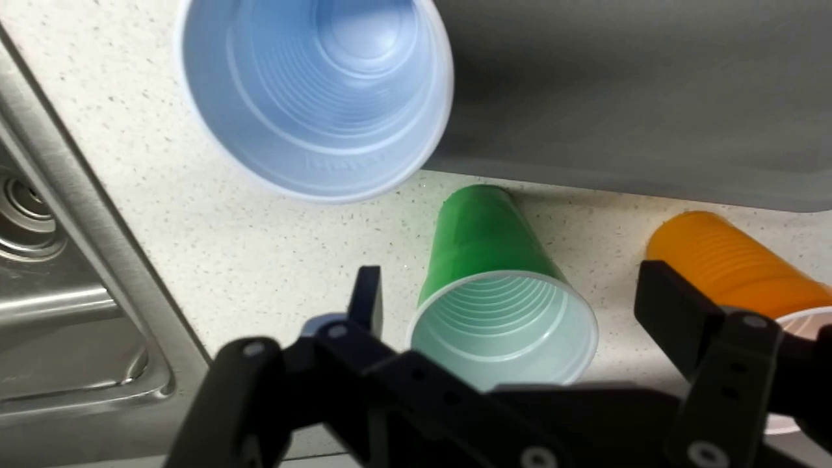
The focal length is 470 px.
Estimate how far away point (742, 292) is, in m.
0.25
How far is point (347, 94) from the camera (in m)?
0.25
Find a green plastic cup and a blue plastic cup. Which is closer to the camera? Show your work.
Green plastic cup: at (504, 325), depth ≈ 28.6 cm
Blue plastic cup: at (319, 75), depth ≈ 24.5 cm
Compare the depths: 24.5 < 28.6
Answer: blue plastic cup
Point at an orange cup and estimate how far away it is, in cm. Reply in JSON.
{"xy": [735, 270], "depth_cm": 26.1}
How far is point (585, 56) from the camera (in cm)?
26.7
